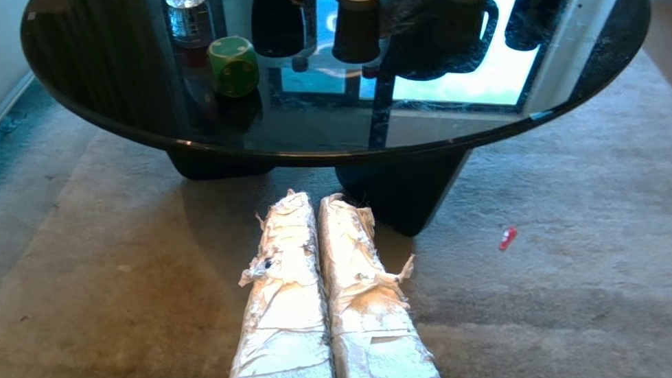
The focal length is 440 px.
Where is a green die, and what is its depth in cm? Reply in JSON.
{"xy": [230, 53], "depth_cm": 47.9}
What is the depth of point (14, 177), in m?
1.12
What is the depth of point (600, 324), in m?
0.78
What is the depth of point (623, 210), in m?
0.93
